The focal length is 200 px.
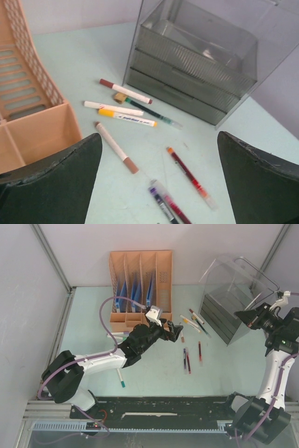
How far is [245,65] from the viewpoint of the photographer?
459 mm

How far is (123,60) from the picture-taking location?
539mm

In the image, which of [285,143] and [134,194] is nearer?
[134,194]

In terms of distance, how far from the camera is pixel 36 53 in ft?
1.109

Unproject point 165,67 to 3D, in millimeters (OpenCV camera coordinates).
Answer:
(32, -87, 397)

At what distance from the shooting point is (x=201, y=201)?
0.361m

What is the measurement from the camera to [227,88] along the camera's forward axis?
386 millimetres

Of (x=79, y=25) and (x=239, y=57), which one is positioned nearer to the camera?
(x=239, y=57)

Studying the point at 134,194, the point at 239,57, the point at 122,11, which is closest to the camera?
the point at 134,194

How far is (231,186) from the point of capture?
120 millimetres

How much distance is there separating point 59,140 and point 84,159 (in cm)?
26.7

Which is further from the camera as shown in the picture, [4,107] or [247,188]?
[4,107]

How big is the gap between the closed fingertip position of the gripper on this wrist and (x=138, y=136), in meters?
0.264

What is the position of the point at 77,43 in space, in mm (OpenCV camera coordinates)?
(-185, -179, 531)

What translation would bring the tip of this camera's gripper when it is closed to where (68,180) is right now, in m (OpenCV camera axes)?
(-0.046, 0.015, -0.051)

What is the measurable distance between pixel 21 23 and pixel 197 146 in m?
0.392

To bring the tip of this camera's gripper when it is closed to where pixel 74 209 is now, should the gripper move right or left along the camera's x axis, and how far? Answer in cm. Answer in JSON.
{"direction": "left", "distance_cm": 4.6}

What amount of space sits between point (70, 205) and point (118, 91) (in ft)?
1.241

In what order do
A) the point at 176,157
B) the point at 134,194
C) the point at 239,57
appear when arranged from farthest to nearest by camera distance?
the point at 239,57 > the point at 176,157 > the point at 134,194

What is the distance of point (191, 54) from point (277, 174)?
314mm

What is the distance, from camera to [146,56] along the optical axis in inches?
15.41

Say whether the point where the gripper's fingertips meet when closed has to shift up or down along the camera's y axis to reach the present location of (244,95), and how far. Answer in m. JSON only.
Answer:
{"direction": "up", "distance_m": 0.051}

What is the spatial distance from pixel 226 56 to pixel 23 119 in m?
0.465

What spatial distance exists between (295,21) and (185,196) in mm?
423

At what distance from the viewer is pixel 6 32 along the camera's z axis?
0.425 metres

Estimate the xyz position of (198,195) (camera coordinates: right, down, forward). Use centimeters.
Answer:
(9.1, 15.6, 36.6)

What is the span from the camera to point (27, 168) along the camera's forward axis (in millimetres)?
85
